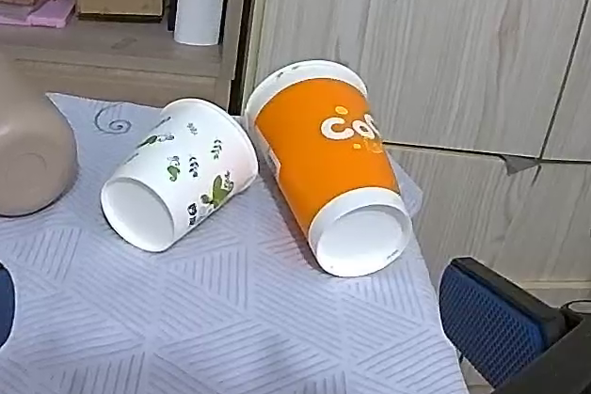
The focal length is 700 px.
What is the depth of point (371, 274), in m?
0.412
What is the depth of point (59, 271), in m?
0.381
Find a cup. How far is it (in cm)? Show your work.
Position in the image: (194, 161)
Endpoints: (108, 222), (237, 123)
Span in the image = sqrt((237 - 108)**2 + (222 - 123)**2) = 163 px
True span ~ 10.0 cm
Distance = focal length * true span / span in the image = 700 * 10.0 / 163 = 42.9 cm
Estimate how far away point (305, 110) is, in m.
0.450
